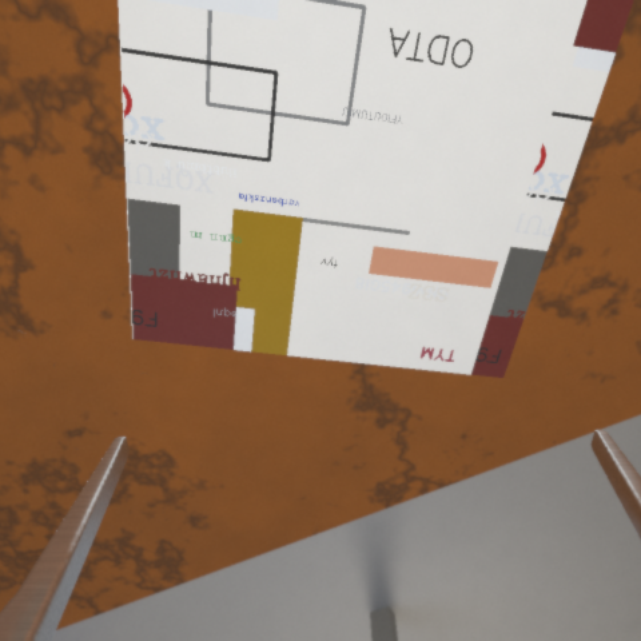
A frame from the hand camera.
- Operator question: is point 176,143 on the right of the gripper?
Options: No | Yes
- No
- Required end-effector translation to point 568,2?
Options: 9 centimetres right / 7 centimetres up / 18 centimetres forward | 9 centimetres left / 7 centimetres down / 18 centimetres forward | 9 centimetres left / 7 centimetres up / 18 centimetres forward | 9 centimetres right / 7 centimetres down / 18 centimetres forward
- 9 centimetres right / 7 centimetres up / 18 centimetres forward
- how much to move the arm left or right and up or down so it lines up with point 371,485
Options: 2 centimetres right / 20 centimetres up | 2 centimetres right / 20 centimetres down
- 2 centimetres right / 20 centimetres down
- Estimate how much forward motion is left before the fingertips come level with the sheet of paper at 353,170.
Options: 30 centimetres | 18 centimetres
- 18 centimetres
- Robot, how far forward along the approach axis is point 176,143 from your fingertips?
Options: 12 centimetres | 26 centimetres | 18 centimetres | 39 centimetres
- 18 centimetres
- What's the approach-axis offset to point 371,485 from the fingertips?
Options: 32 centimetres | 18 centimetres
- 18 centimetres
